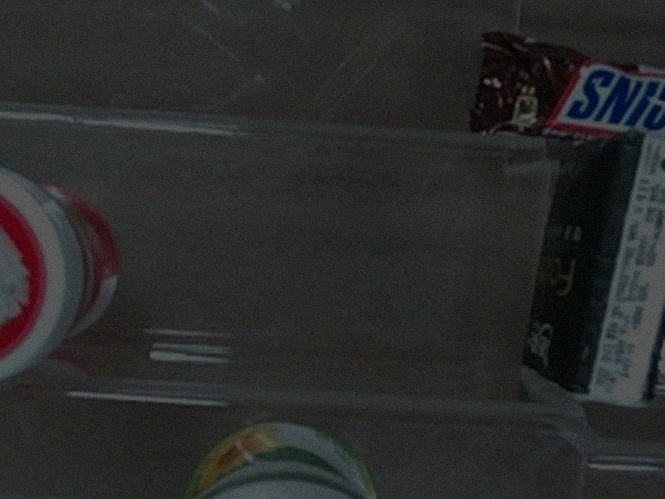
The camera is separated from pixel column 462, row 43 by 378 mm.
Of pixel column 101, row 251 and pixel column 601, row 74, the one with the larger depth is pixel column 601, row 74.
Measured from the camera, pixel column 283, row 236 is 372 mm away.
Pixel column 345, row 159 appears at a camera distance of 374 mm.
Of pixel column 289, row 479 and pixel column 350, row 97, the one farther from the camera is pixel column 350, row 97.
